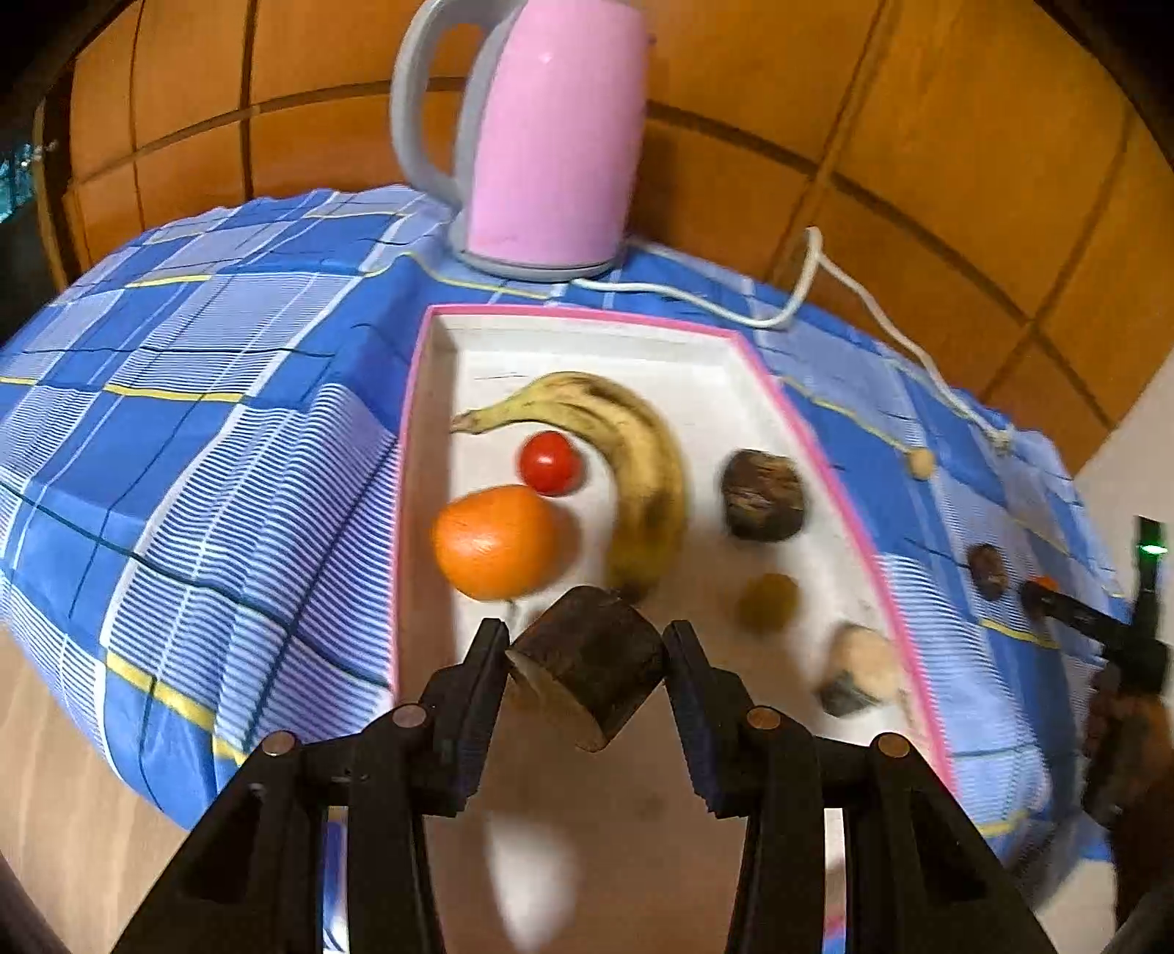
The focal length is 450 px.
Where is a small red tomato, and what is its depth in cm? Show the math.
Location: (549, 463)
Endpoints: (526, 441), (576, 491)
Size in the image = sqrt((576 - 526)**2 + (491 - 441)**2) = 71 px
Real size ~ 2.9 cm
Distance from the camera = focal length * real size / size in the image = 450 * 2.9 / 71 = 18.4 cm
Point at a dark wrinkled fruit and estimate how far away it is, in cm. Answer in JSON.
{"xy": [764, 496], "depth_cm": 18.3}
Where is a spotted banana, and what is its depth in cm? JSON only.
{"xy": [632, 456], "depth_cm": 18.0}
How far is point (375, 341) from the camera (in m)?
0.204
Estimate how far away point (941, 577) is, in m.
0.227
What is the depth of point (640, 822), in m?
0.118
